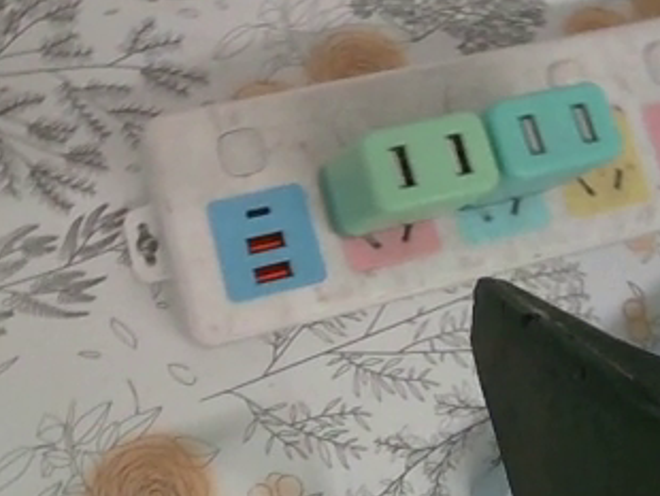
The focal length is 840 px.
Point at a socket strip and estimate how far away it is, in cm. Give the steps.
Pixel: (243, 147)
Edge pixels: (490, 52), (536, 260)
Size in the image = √((536 − 490)² + (260 − 52)²) = 213 px
Real size ≈ 7.6 cm
Distance = focal length × real size / size in the image = 840 × 7.6 / 213 = 30.0 cm
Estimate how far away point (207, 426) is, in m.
0.29
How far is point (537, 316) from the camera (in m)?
0.12
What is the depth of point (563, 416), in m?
0.11
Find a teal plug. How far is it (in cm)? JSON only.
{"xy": [414, 173], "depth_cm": 23.9}
